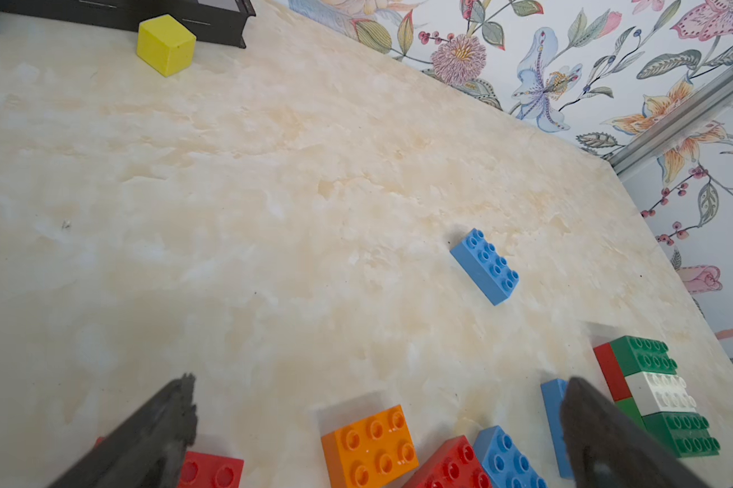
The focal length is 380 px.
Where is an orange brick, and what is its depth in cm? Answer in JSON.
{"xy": [371, 456], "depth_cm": 20.6}
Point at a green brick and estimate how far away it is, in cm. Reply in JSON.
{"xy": [640, 353], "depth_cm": 35.9}
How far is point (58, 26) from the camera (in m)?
0.28
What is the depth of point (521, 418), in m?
0.29
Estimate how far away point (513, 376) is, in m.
0.32
